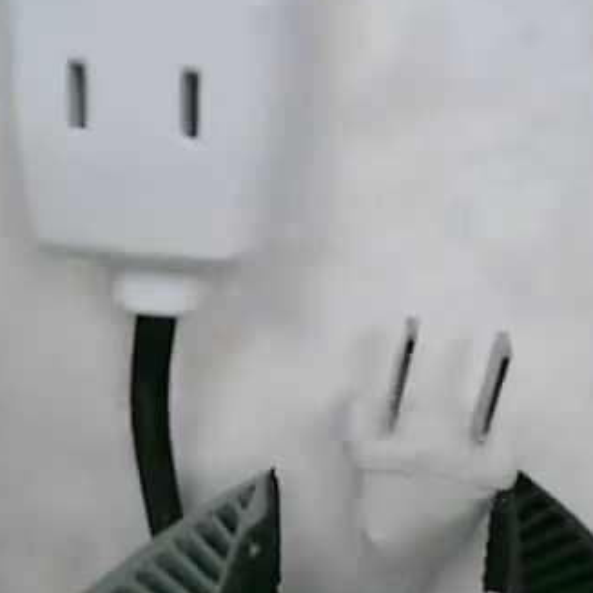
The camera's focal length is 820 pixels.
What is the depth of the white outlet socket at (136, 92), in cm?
10.6
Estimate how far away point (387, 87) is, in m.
0.108
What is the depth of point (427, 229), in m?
0.116
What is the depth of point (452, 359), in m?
0.123
